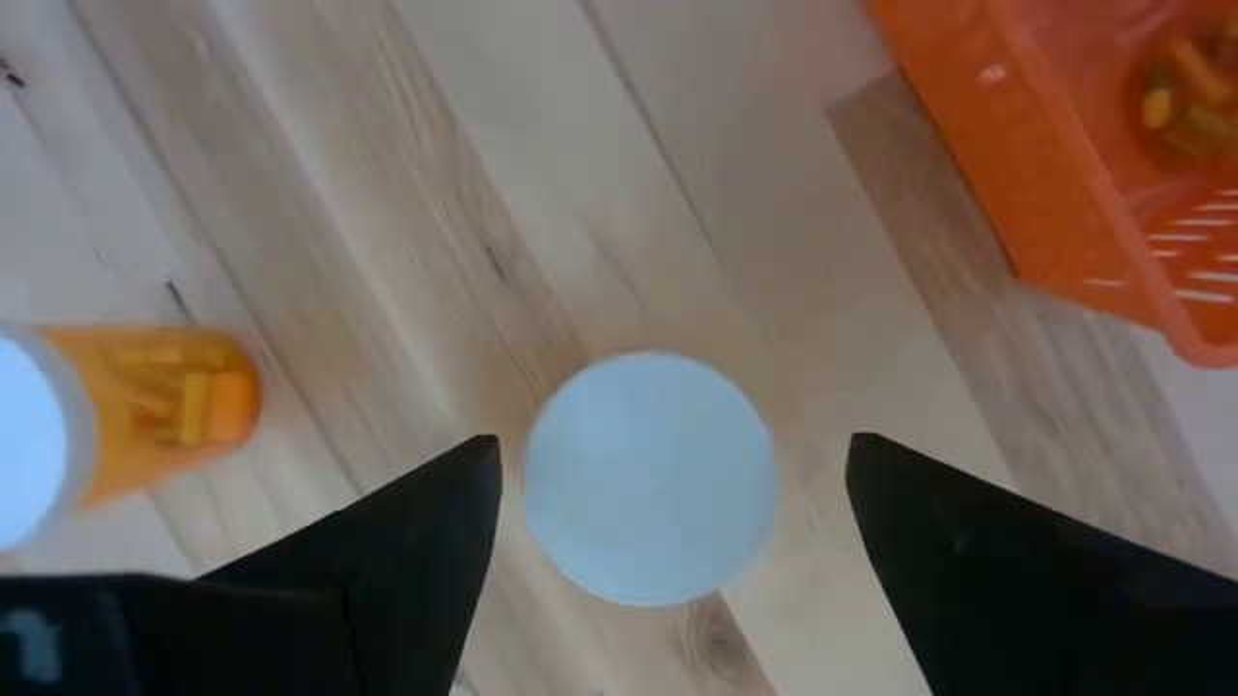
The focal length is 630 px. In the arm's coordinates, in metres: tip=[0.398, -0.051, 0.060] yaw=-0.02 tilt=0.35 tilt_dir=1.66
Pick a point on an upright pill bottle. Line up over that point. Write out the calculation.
Upright pill bottle: pixel (648, 476)
Going straight down, the gripper lands at: (681, 463)
Gap right in the picture ≈ -0.006 m
Gap up in the picture ≈ -0.002 m
Picture right, in the arm's axes = (cos(yaw), sin(yaw)) = (cos(-0.02), sin(-0.02)) = (1.000, -0.020)
Picture up, in the arm's axes = (-sin(yaw), cos(yaw)) = (0.020, 1.000)
Move = gap right × picture right + gap up × picture up = -0.006 × (1.000, -0.020) + (-0.002) × (0.020, 1.000) = (-0.006, -0.002) m
Target = tip + move = (0.398, -0.051) + (-0.006, -0.002) = (0.392, -0.053) m
Length of the move = √((-0.006)² + (-0.002)²) = 0.006 m
Lined up before moving (within 0.02 m)? 0.006 < 0.02, so yes
